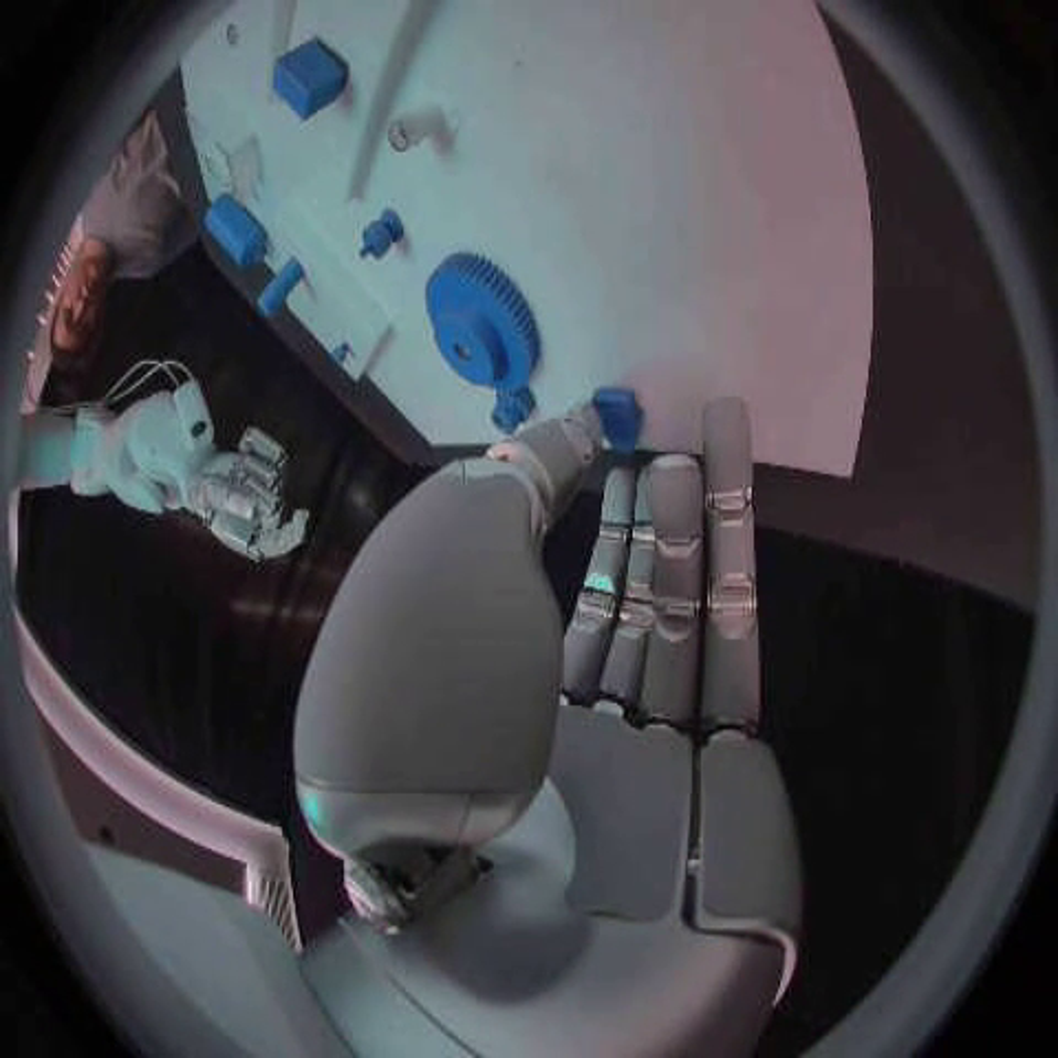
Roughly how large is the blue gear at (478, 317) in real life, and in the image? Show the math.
Real size ~ 5.9 cm
Edge pixels: (449, 259), (515, 389)
Apparent size = sqrt((515 - 449)**2 + (389 - 259)**2) = 146 px
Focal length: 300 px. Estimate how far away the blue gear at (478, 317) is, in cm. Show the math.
Distance = focal length * real size / apparent size = 300 * 5.9 / 146 = 12.1 cm
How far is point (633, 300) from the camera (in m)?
0.089
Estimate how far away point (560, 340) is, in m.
0.123
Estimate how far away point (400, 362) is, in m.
0.220
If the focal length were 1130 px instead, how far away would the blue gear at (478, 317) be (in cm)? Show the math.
Distance = focal length * real size / apparent size = 1130 * 5.9 / 146 = 45.7 cm
